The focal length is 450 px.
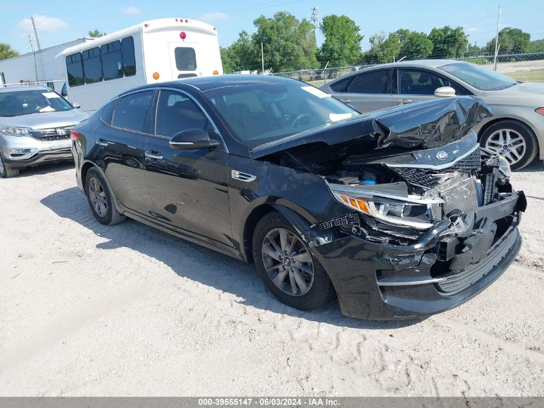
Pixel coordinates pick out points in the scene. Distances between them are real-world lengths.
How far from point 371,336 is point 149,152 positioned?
281 centimetres

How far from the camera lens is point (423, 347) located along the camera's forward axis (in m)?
2.92

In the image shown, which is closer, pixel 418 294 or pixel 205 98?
pixel 418 294

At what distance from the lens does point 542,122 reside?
645 centimetres

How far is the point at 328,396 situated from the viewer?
8.43 ft

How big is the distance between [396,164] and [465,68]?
565 cm

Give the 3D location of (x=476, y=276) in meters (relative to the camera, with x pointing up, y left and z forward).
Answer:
(-0.50, -1.41, 3.10)

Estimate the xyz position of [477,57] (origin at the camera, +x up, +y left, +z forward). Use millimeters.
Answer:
(4392, -6172, 13555)

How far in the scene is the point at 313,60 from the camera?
7581cm

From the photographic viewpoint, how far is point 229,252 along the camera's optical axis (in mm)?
3926

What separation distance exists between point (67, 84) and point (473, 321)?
18.1m

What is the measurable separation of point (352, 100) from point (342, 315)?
578 centimetres

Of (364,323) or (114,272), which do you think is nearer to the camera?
(364,323)

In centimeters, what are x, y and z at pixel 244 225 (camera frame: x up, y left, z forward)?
(-17, 22, 362)

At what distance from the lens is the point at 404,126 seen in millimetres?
2924

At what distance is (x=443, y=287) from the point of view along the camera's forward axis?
2.93 metres

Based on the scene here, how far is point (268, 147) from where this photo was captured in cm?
351

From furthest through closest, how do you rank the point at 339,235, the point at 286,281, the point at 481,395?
the point at 286,281, the point at 339,235, the point at 481,395

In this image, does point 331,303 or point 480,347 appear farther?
point 331,303

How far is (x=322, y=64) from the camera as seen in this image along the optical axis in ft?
242

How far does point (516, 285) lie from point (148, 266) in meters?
3.34

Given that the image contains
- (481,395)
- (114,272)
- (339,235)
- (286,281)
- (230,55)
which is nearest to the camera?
(481,395)

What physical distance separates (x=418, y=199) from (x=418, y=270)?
0.45 metres
